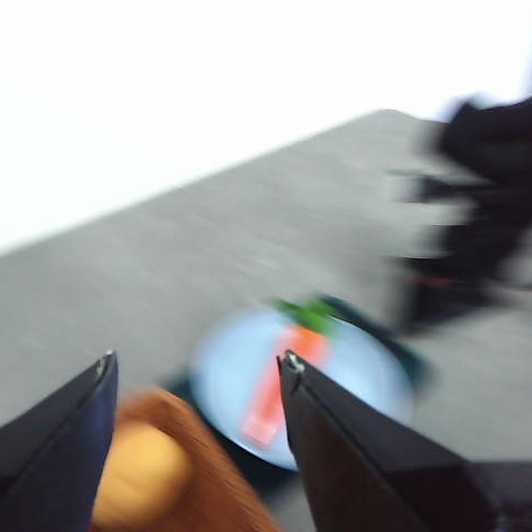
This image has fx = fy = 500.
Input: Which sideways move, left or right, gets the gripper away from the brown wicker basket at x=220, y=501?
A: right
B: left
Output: B
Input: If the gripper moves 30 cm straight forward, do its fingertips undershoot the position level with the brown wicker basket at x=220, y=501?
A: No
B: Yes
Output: A
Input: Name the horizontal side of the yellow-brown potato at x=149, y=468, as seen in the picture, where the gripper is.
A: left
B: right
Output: B
